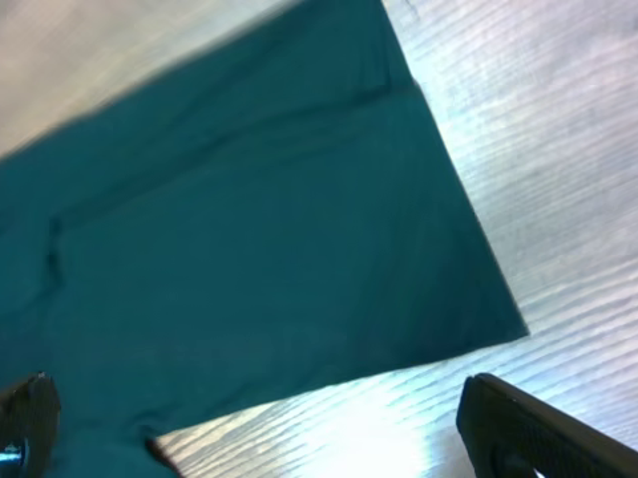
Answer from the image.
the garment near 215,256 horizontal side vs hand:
left
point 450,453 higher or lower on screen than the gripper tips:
lower
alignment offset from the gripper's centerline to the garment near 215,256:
45 mm to the left, 129 mm down
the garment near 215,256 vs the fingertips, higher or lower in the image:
higher
